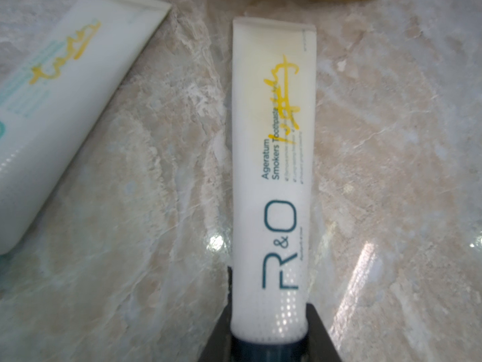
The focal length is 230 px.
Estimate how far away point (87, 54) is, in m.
0.103
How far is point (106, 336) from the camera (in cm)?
9.3
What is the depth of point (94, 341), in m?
0.093
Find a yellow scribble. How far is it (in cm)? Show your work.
Position in the image: (82, 39)
Endpoints: (31, 84), (101, 23)
Apparent size = √((101 - 31)² + (84 - 23)²) = 93 px
True size ≈ 4.3 cm
Distance from the camera = focal length × true size / apparent size = 230 × 4.3 / 93 = 10.6 cm
